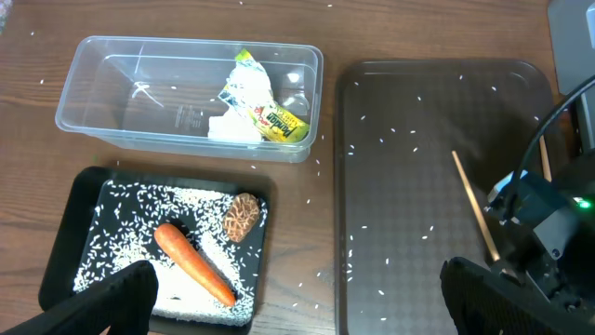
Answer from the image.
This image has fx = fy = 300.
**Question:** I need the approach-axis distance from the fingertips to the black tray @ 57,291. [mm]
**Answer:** around 204 mm

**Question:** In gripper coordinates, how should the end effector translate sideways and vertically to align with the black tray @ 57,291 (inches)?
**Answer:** left by 12.4 in and down by 9.5 in

